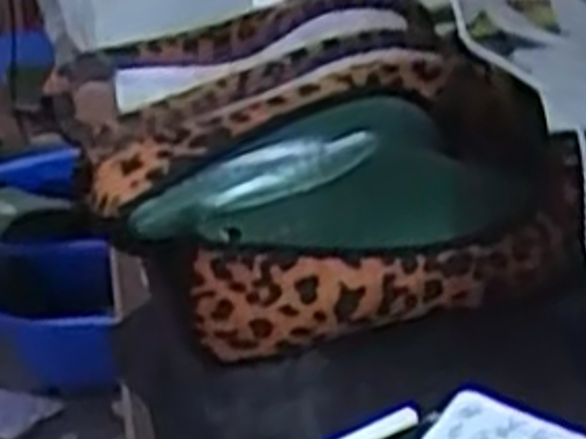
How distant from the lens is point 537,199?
70.1cm

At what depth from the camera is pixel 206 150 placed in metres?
0.679

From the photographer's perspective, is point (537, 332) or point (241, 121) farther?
point (241, 121)

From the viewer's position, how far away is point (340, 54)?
2.466 ft

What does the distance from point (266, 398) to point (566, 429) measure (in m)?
0.129

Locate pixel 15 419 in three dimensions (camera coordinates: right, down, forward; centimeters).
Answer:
(-35.9, 25.9, 169.7)

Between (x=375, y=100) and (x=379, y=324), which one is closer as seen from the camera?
(x=379, y=324)

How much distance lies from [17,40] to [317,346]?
57.35 inches

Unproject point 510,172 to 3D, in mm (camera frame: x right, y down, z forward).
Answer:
(112, -24, 708)

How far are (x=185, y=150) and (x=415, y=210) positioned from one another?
12.7 cm

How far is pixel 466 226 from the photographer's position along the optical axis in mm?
645

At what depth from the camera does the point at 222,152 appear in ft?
2.222

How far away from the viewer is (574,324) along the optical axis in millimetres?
625

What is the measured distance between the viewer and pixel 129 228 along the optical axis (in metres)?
0.654

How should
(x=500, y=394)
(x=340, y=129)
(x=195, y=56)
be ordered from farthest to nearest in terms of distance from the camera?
(x=195, y=56), (x=340, y=129), (x=500, y=394)

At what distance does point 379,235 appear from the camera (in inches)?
24.67

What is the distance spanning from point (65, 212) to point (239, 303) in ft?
3.448

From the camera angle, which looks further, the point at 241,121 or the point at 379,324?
the point at 241,121

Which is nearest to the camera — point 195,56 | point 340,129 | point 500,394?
point 500,394

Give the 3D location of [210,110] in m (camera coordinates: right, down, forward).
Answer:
(-0.044, -0.058, 0.716)

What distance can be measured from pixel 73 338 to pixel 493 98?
100.2 cm

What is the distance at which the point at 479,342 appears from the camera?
63.0cm

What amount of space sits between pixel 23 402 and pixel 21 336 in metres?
0.102
